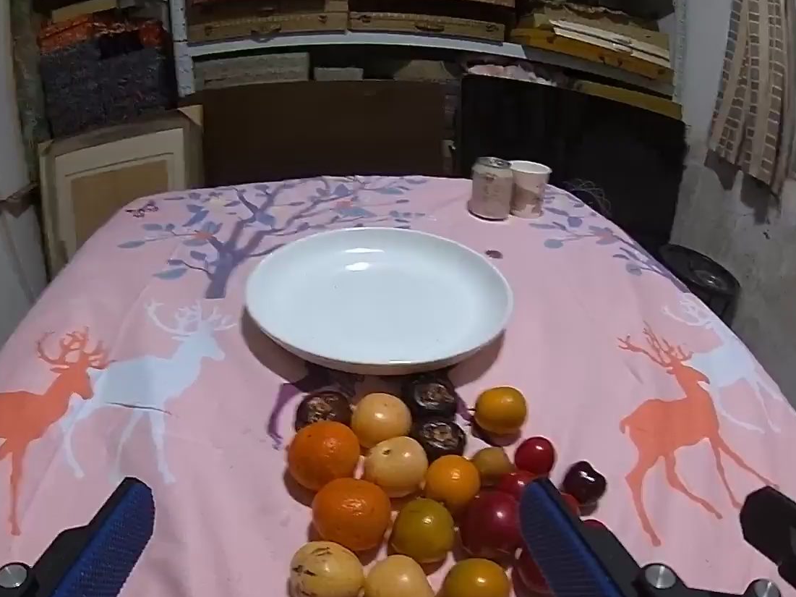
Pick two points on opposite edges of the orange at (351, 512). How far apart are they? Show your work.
Real size ≈ 4.4 cm
Edges: (314, 498), (388, 527)
Apparent size = √((388 − 314)² + (527 − 498)²) = 79 px
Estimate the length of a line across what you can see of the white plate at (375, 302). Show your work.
Real size ≈ 25.3 cm
Edges: (245, 301), (512, 301)
Apparent size = 512 − 245 = 267 px
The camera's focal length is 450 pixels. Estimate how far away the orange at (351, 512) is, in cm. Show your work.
Depth = focal length × real size / apparent size = 450 × 4.4 / 79 = 25.1 cm
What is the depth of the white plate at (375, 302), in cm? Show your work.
Depth = focal length × real size / apparent size = 450 × 25.3 / 267 = 42.6 cm
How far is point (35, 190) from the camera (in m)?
1.344
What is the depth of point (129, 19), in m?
1.400
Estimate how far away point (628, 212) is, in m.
1.401
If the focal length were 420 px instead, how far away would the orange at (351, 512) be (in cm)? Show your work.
Depth = focal length × real size / apparent size = 420 × 4.4 / 79 = 23.4 cm
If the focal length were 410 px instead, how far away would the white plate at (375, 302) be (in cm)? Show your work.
Depth = focal length × real size / apparent size = 410 × 25.3 / 267 = 38.9 cm
